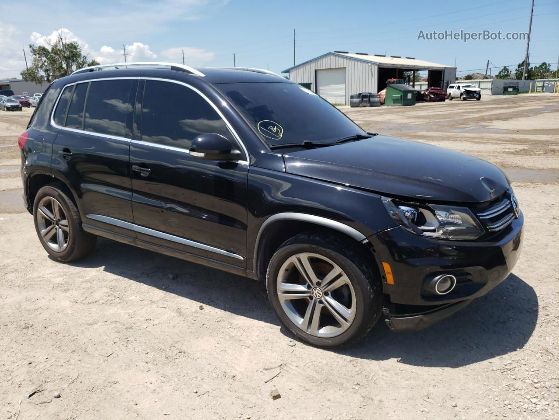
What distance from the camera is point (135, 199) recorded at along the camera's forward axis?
12.8 ft

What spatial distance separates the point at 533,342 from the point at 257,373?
74.6 inches

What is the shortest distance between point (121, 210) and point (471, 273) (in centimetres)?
287

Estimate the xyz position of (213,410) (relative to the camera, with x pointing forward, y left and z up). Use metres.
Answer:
(2.60, 0.37, -1.12)

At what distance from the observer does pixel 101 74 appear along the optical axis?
439 cm

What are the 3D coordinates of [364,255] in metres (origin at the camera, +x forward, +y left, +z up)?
(2.91, -0.53, -0.29)

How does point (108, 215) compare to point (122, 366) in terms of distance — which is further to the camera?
point (108, 215)

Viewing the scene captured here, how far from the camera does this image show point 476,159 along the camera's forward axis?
146 inches

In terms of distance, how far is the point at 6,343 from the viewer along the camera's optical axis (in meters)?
3.35

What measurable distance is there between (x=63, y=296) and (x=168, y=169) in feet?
5.11

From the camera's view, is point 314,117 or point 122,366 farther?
point 314,117

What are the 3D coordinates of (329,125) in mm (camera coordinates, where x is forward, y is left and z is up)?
(3973, -433, 722)

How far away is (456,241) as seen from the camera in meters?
2.73

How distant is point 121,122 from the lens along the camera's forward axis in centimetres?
405

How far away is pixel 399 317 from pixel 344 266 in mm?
457

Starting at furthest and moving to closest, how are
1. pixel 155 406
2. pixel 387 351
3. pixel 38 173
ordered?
1. pixel 38 173
2. pixel 387 351
3. pixel 155 406

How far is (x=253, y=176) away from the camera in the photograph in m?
3.22

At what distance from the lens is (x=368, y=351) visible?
10.2 feet

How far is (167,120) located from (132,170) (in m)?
0.53

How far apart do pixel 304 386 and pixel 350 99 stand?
4082 cm

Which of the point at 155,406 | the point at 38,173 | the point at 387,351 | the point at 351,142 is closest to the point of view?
the point at 155,406

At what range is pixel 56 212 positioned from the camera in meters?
4.66

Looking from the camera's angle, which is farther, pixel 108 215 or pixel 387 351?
pixel 108 215
